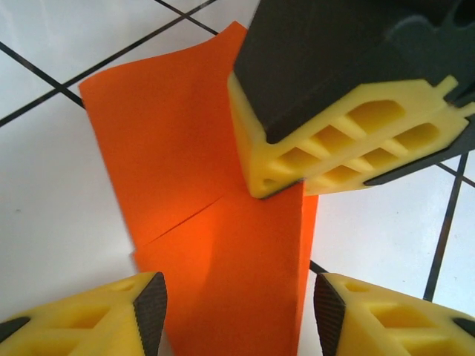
[request] If I wanted my jaws lined up with the orange paper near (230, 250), how far would I slide sideways, in mm? Just the number. Use signs: + is left.
[reply] +4
[request] The orange paper — how far ahead of the fingertips along the approach axis, in mm? Just the number.
[reply] 20
